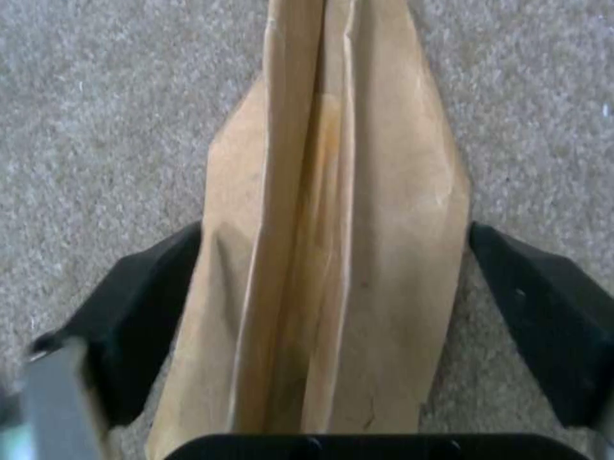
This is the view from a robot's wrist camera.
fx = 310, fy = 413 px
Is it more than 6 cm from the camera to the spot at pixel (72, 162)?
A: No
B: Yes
B
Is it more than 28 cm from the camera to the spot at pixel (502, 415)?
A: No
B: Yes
A
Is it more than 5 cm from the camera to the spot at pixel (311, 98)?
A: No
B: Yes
B
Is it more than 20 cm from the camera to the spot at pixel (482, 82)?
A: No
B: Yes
A
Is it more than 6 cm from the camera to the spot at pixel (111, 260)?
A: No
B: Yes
B
